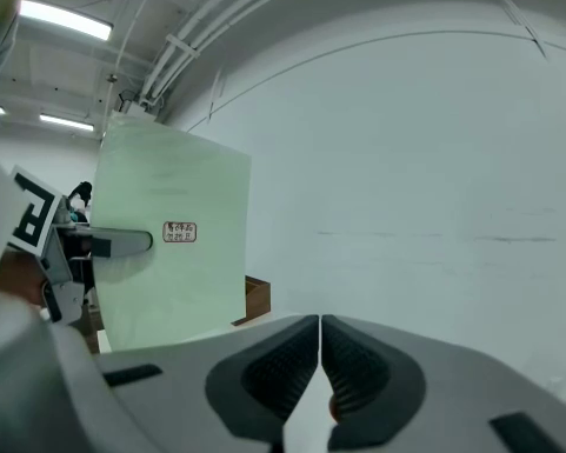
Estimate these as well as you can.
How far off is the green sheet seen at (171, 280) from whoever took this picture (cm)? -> 25.4 cm
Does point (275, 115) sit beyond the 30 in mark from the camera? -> Yes
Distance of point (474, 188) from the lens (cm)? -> 40.9 cm
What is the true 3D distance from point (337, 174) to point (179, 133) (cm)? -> 66.5 cm
